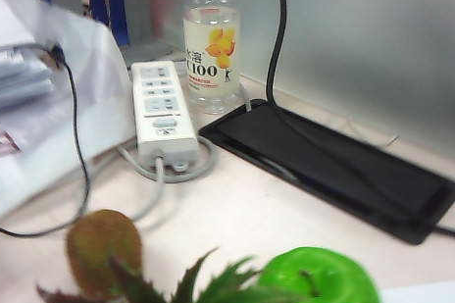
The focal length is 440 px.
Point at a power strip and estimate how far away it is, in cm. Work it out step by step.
Pixel: (165, 130)
Opposite edges: (136, 119), (189, 115)
Apparent span = sqrt((189 - 136)^2 + (119 - 115)^2) = 53 px
True span: about 5.4 cm
Depth = focal length * true span / apparent span = 440 * 5.4 / 53 = 44.8 cm
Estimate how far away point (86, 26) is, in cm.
52.2
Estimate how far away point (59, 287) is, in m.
0.347
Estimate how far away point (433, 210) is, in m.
0.407
